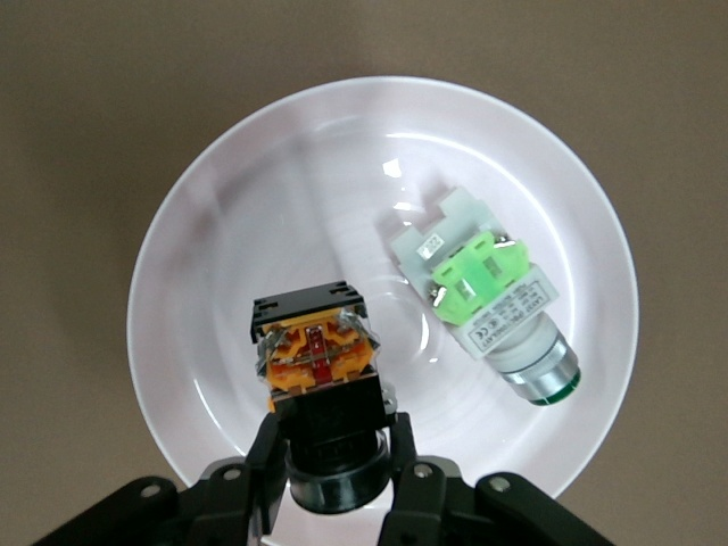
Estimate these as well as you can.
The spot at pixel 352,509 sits 13.4 centimeters from the camera.
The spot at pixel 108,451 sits 17.9 centimeters from the camera.
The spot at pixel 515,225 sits 16.6 centimeters from the camera.
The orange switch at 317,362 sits 13.2 centimeters from the camera.
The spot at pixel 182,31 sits 15.1 centimeters from the camera.
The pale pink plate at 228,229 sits 16.0 centimeters from the camera.
